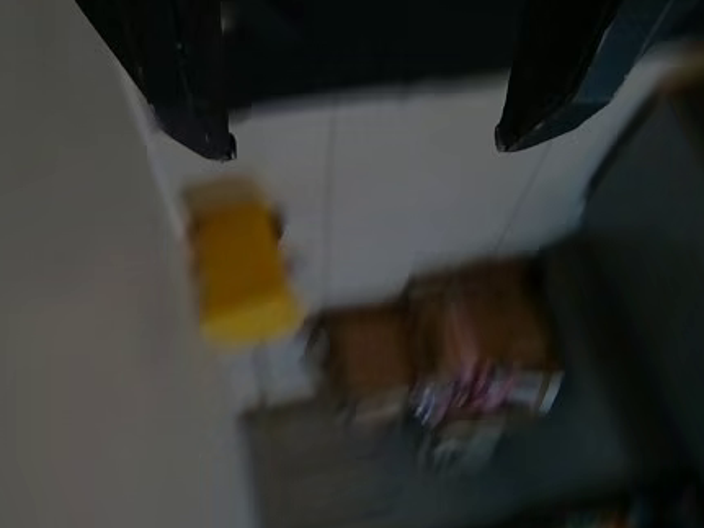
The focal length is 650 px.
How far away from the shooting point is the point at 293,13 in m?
0.915

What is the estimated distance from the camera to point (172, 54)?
0.078 meters

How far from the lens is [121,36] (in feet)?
0.244

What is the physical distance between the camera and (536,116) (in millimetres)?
98

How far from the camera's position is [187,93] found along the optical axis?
8.6cm

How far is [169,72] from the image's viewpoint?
8.1 centimetres

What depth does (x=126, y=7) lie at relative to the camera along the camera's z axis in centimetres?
7.1

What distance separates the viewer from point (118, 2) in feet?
0.231
